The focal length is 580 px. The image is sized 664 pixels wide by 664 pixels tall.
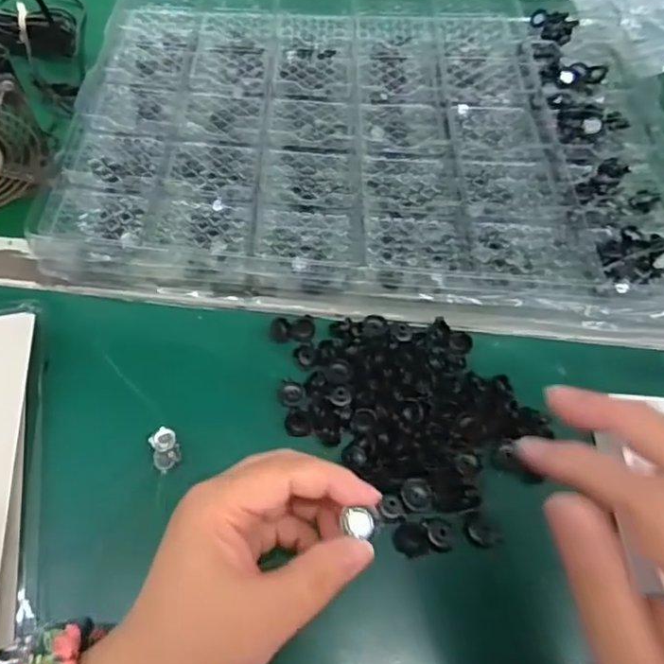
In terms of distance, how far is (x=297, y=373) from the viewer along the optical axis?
39.4 centimetres

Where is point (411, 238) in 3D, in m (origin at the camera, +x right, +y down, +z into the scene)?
(0.050, -0.066, 0.406)

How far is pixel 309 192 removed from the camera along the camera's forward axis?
1.353 ft

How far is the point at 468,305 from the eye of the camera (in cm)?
38.7

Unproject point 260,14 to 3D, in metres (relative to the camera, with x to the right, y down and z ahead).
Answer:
(-0.066, -0.297, 0.499)

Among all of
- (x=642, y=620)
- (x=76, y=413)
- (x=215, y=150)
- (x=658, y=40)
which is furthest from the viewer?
(x=658, y=40)

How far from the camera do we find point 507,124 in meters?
0.472

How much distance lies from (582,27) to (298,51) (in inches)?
9.44

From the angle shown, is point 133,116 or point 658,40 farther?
point 658,40

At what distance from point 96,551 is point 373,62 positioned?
433 millimetres

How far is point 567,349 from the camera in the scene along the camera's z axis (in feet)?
1.376

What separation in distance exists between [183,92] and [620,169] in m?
0.328

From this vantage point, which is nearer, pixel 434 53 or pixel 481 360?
pixel 481 360

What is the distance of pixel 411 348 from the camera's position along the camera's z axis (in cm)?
40.0

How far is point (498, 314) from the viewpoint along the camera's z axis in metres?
0.401

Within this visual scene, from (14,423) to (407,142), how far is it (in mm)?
340

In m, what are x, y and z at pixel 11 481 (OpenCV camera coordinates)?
(-0.180, 0.083, 0.313)

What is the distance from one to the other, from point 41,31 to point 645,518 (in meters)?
0.593

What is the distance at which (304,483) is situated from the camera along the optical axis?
10.23 inches

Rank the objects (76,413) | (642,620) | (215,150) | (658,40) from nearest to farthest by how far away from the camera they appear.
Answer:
(642,620) → (76,413) → (215,150) → (658,40)

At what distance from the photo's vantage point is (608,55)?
509mm

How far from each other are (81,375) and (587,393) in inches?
11.37

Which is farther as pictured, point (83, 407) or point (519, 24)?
point (519, 24)
